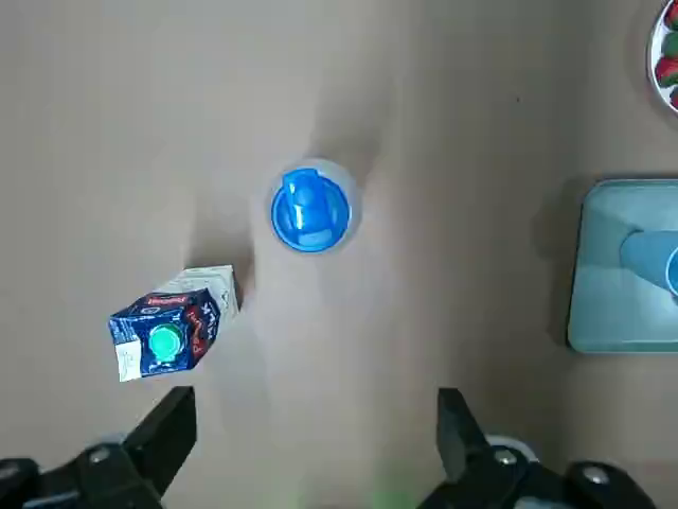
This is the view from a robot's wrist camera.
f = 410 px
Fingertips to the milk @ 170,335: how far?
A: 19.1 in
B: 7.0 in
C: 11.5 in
C

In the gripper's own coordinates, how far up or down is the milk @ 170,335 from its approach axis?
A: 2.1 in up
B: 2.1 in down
B

